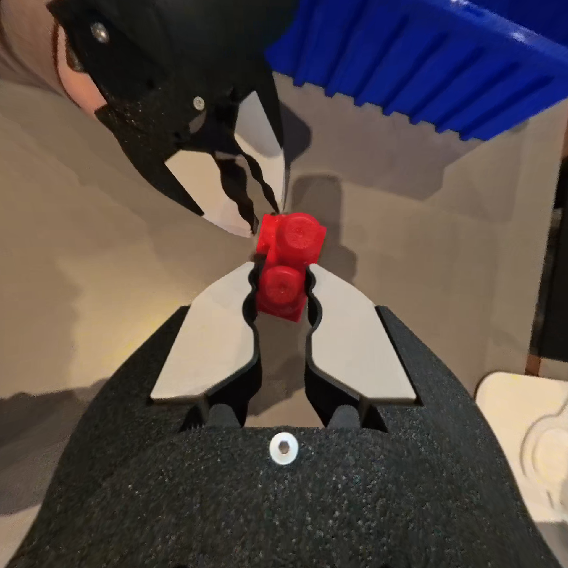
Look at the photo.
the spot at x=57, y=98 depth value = 19.3 centimetres.
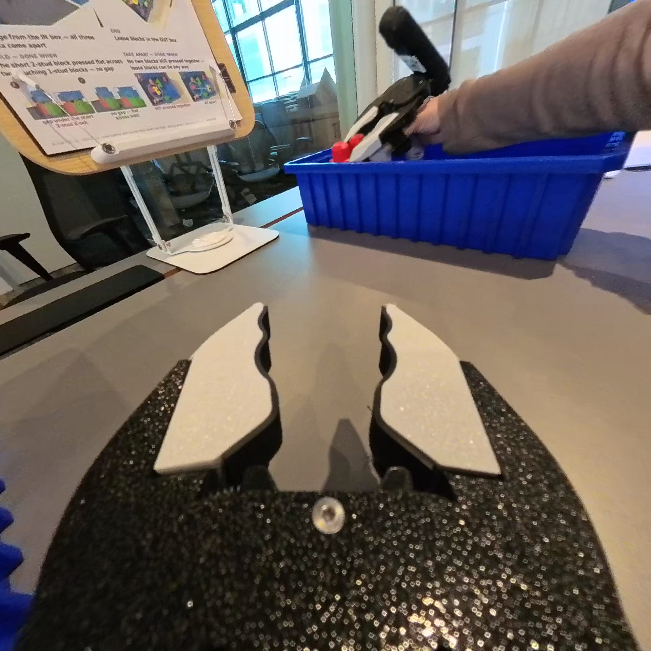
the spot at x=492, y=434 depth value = 6.9 centimetres.
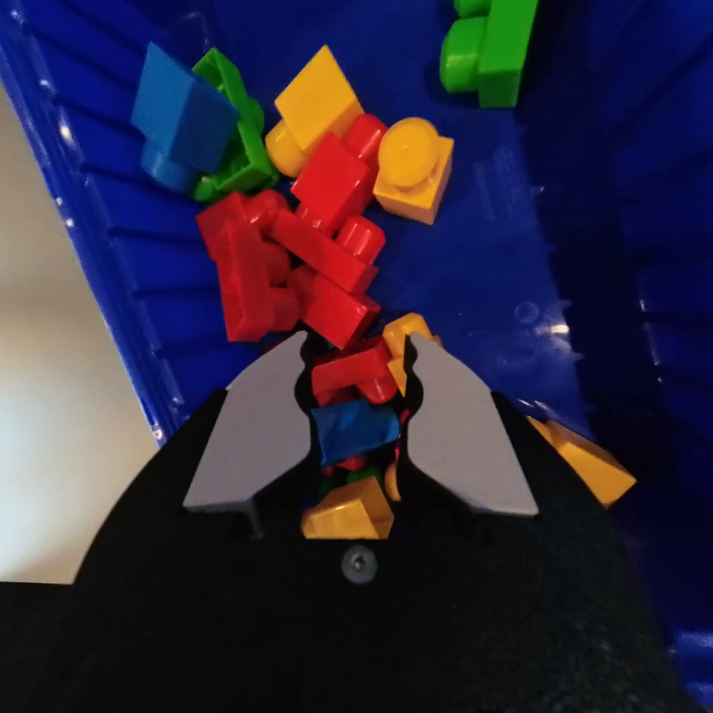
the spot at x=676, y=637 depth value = 10.9 centimetres.
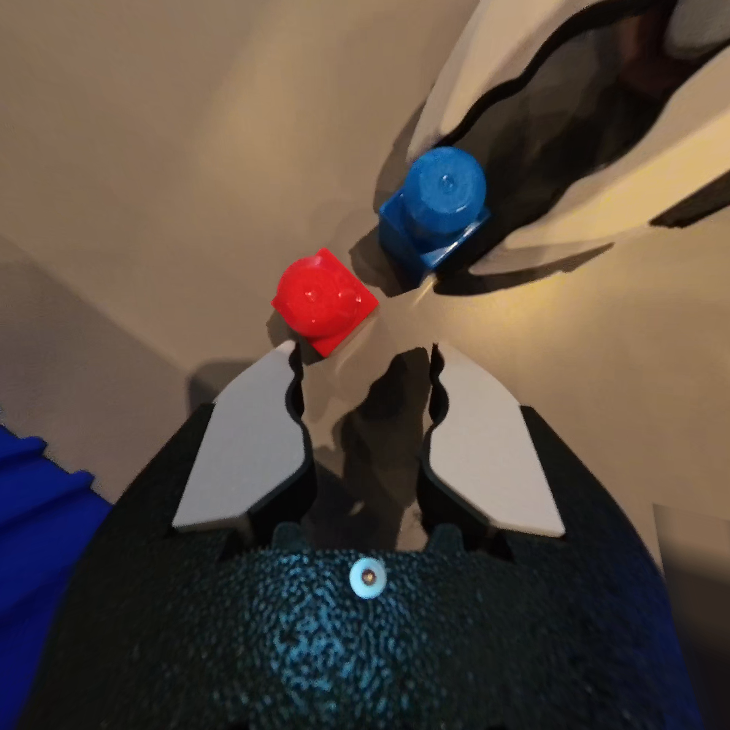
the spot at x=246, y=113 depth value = 15.3 centimetres.
